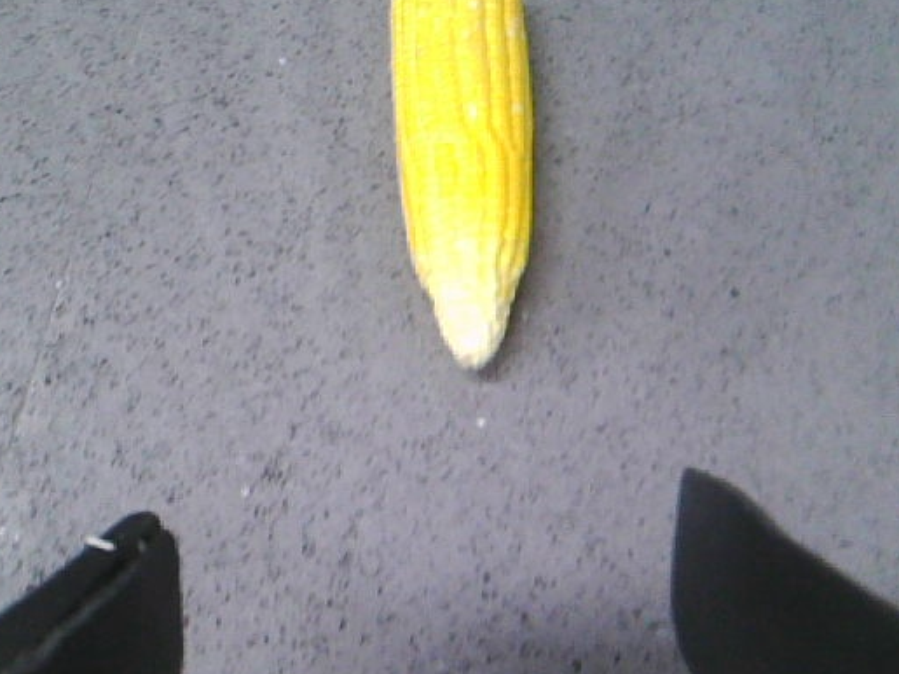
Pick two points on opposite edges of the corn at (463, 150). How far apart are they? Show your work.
Physical span: about 4.6 cm
Edges: (397, 154), (531, 146)
Span in pixels = sqrt((531 - 397)^2 + (154 - 146)^2) = 134 px
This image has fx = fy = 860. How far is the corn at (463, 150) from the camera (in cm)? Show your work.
Depth = focal length * physical span / span in pixels = 860 * 4.6 / 134 = 29.5 cm
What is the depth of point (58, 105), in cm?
34.9
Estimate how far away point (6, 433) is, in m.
0.273
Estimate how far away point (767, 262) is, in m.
0.308
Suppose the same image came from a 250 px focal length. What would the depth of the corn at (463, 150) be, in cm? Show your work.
Depth = focal length * physical span / span in pixels = 250 * 4.6 / 134 = 8.6 cm
